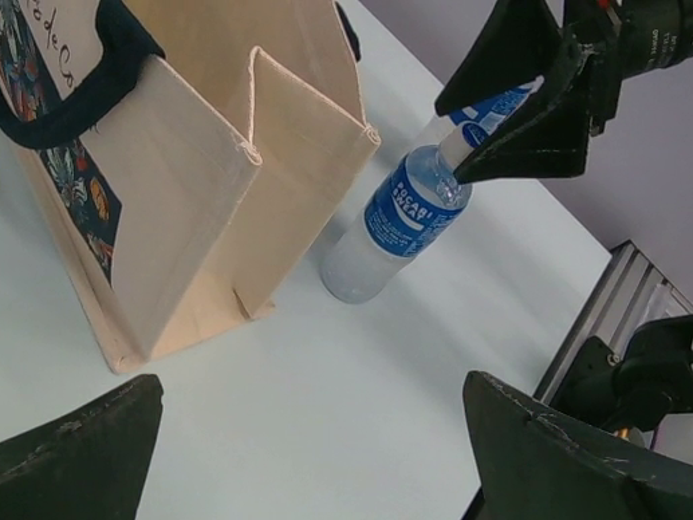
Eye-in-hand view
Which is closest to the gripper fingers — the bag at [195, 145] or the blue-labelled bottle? the bag
